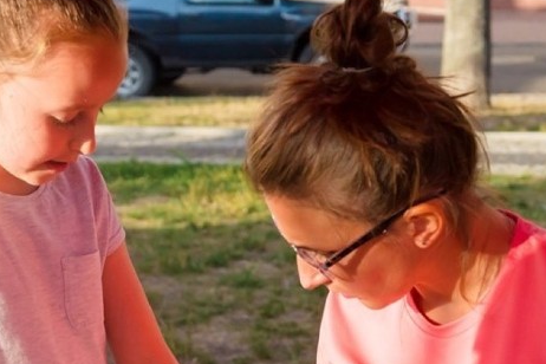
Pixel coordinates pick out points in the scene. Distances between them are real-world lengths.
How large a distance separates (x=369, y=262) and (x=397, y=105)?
0.25m

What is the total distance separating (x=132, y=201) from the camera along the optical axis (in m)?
7.54

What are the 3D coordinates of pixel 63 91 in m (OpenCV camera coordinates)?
(-0.33, -0.14, 1.89)

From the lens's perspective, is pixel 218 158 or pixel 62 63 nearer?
pixel 62 63

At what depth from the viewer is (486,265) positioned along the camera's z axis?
6.08ft

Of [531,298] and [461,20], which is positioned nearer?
[531,298]

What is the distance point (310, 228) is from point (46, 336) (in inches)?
19.8

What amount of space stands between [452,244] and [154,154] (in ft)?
24.5

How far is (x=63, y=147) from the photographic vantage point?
1.94 metres

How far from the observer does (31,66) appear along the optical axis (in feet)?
6.18

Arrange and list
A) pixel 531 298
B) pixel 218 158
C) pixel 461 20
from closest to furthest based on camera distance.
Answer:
pixel 531 298 < pixel 218 158 < pixel 461 20

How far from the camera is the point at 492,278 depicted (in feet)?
6.03

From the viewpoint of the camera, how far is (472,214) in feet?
6.20

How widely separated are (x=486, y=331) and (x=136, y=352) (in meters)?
0.71

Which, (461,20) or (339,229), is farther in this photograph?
(461,20)

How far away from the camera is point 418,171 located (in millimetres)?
1793

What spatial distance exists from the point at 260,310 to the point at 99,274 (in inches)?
129

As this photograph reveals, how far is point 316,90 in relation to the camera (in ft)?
6.00

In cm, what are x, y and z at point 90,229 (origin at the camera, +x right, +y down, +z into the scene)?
(-33, 9, 215)

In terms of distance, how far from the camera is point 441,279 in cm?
188

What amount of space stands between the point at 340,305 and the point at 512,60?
15283 mm

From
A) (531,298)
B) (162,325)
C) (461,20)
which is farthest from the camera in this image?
(461,20)

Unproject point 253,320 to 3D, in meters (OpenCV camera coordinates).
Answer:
(-0.09, 0.62, 5.29)
